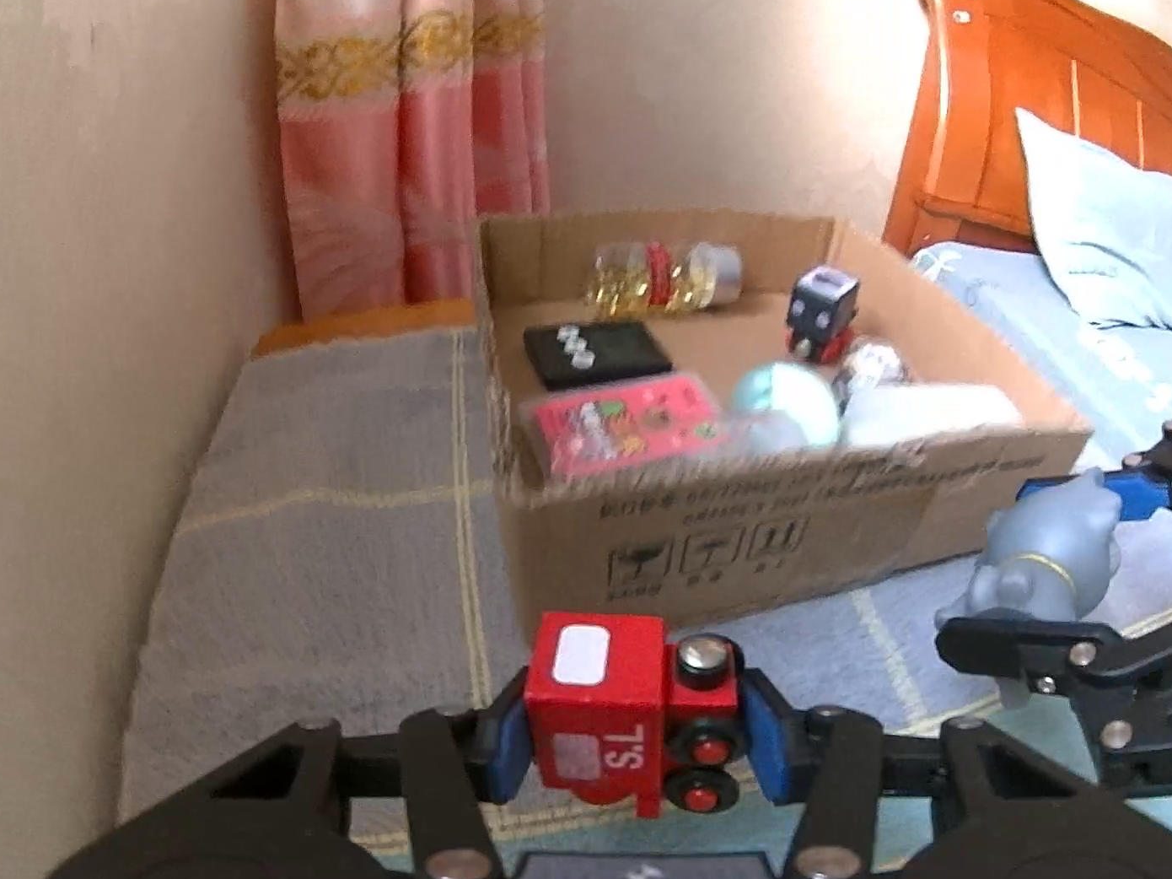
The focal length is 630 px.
I'm about to grab the red toy train at (629,713). How wide is it (m)?
0.044 m
In three-dimensional space, how far apart are the red toy train at (629,713) and the cardboard box at (694,541) (m)?
0.084 m
i need the depth for the red toy train at (629,713)
In m, please.
0.119 m
